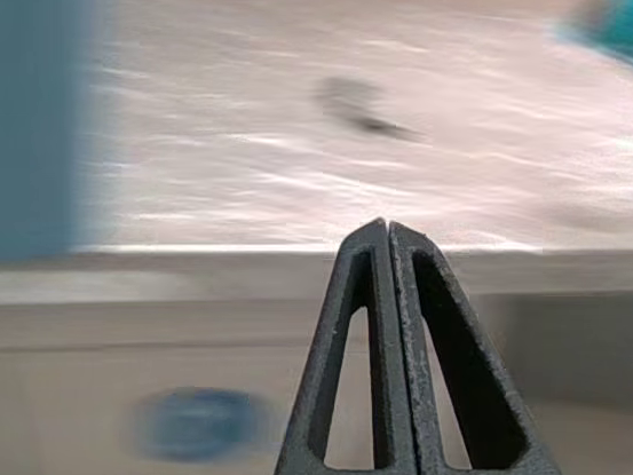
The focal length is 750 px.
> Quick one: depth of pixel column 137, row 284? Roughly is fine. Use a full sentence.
Seen from the camera, pixel column 137, row 284 lies at a depth of 429 millimeters.
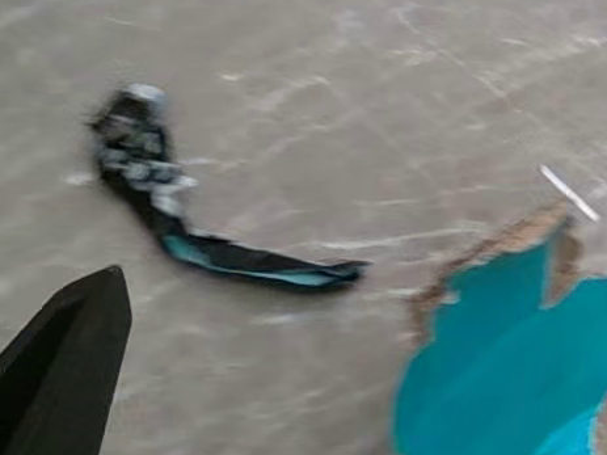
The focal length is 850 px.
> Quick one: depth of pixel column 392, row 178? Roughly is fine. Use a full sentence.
Seen from the camera, pixel column 392, row 178 lies at a depth of 230 millimeters.
